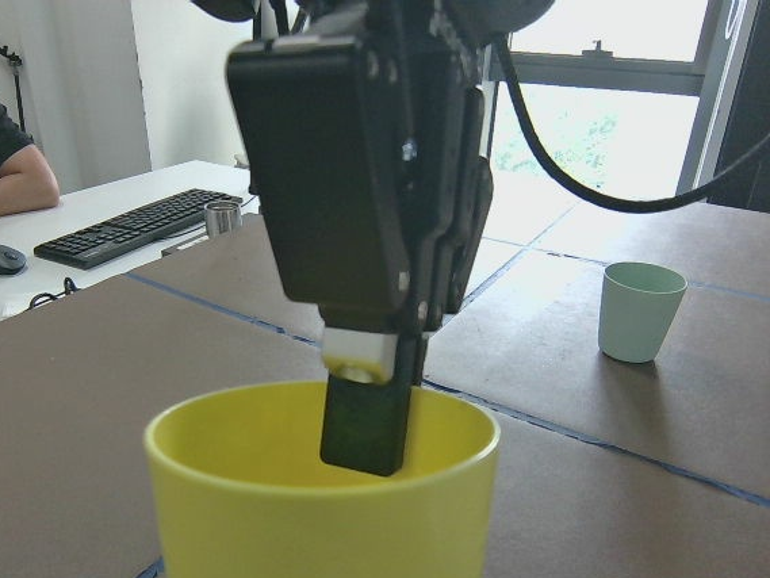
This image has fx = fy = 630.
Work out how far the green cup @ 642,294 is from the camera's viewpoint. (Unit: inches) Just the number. 23.0
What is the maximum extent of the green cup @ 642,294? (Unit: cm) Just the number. 10.0
